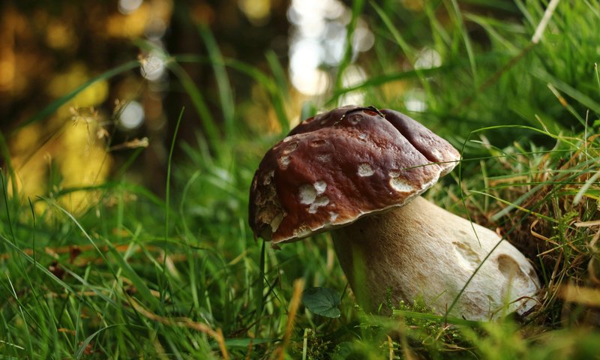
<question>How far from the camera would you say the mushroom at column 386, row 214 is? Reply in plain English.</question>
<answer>The range from the camera to the mushroom at column 386, row 214 is 24.1 centimetres.</answer>
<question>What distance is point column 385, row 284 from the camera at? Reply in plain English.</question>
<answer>The estimated depth of point column 385, row 284 from the camera is 23.4 centimetres.</answer>
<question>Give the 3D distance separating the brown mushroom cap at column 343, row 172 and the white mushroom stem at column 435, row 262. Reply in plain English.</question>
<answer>The Euclidean distance from the brown mushroom cap at column 343, row 172 to the white mushroom stem at column 435, row 262 measures 6.2 centimetres.</answer>
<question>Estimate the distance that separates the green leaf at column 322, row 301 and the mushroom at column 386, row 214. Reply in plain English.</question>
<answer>Between the green leaf at column 322, row 301 and the mushroom at column 386, row 214, the distance is 4.9 centimetres.</answer>
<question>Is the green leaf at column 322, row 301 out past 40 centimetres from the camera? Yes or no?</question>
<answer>No.</answer>
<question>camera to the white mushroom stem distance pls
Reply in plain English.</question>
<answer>From the lens, the white mushroom stem is about 23.5 centimetres away.</answer>
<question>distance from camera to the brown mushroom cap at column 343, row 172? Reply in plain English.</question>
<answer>The brown mushroom cap at column 343, row 172 is at a depth of 21.3 centimetres.</answer>
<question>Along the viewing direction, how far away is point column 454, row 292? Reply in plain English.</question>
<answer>Point column 454, row 292 has a depth from the camera of 22.6 centimetres.</answer>
